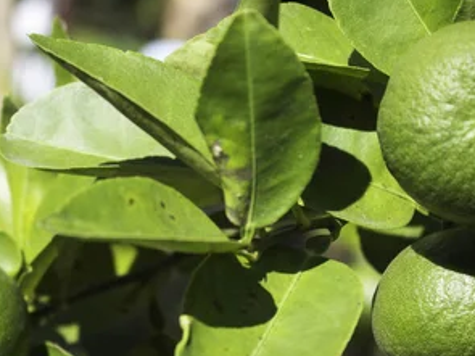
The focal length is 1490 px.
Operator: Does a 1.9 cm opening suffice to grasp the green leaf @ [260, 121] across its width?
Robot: no
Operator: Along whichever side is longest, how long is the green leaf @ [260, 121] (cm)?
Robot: 5.4 cm
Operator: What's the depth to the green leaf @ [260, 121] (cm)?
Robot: 37.4 cm
